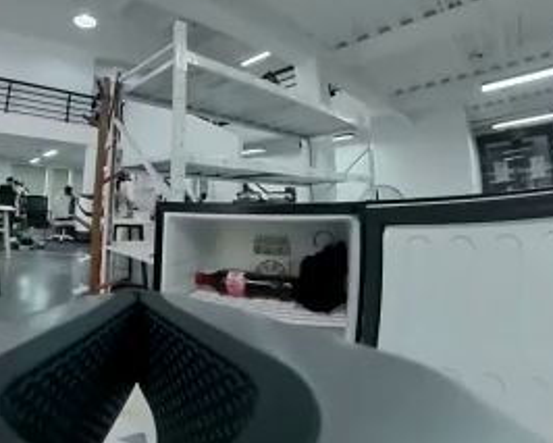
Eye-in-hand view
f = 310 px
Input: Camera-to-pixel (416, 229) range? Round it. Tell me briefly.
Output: About 48 centimeters from the camera.
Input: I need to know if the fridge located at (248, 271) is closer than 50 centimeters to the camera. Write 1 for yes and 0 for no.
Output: 0
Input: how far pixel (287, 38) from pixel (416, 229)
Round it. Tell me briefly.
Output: Estimated: 279 centimeters.
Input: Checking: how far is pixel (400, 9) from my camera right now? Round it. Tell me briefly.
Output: Roughly 259 centimeters from the viewpoint.
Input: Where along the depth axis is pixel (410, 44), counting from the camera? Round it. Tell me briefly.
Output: 317 centimeters.
